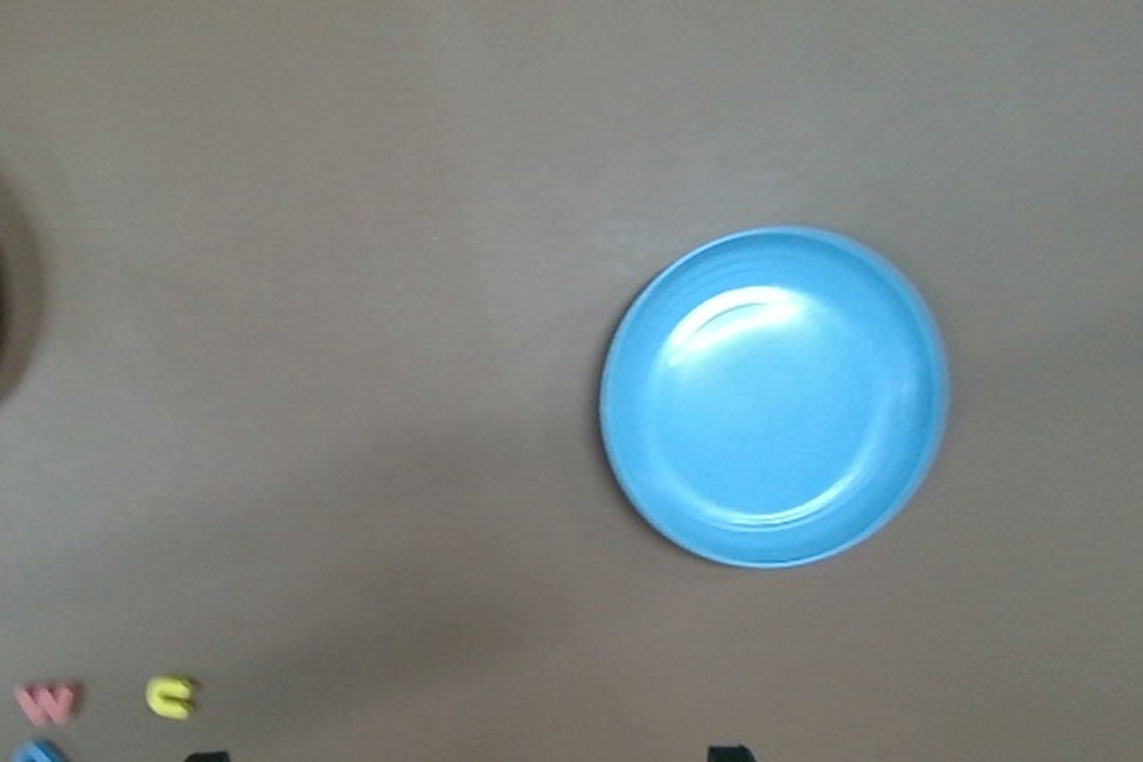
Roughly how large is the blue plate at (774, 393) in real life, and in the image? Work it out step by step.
Physical size ≈ 19.9 cm
Opposite edges: (601, 397), (946, 397)
Size in pixels = 946 − 601 = 345 px
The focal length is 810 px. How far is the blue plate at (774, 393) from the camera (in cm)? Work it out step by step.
Depth = focal length × physical size / size in pixels = 810 × 19.9 / 345 = 46.7 cm
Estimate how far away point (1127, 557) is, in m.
0.50
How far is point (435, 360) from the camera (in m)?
0.49
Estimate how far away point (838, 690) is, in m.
0.51
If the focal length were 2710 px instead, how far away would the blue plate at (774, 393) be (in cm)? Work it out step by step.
Depth = focal length × physical size / size in pixels = 2710 × 19.9 / 345 = 156.3 cm
